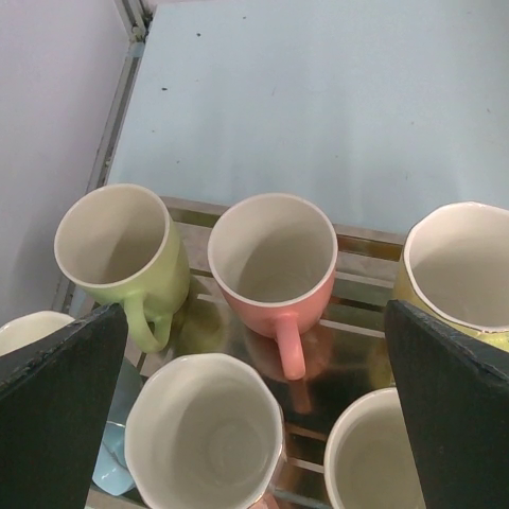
From where this photo was taken, how far away is the metal tray at (x=346, y=354)? Use inches. Just the number. Answer: 13.9
The blue cup at (x=112, y=477), left or right of the fingertips, and how much? Use inches. Just the number. Positive means left. Answer: 3.0
How far past the fingertips, in the pointing direction, is the yellow cup at (x=477, y=267)? Use inches. Just the number. Answer: 4.2
how far left or right do the fingers have to go to be in line with the yellow cup at (x=477, y=267)
Use inches. Just the number. Positive means left. Answer: -5.8
Check whether the metal tray at (x=346, y=354) lies right of the TCP. Yes or no? Answer: Yes
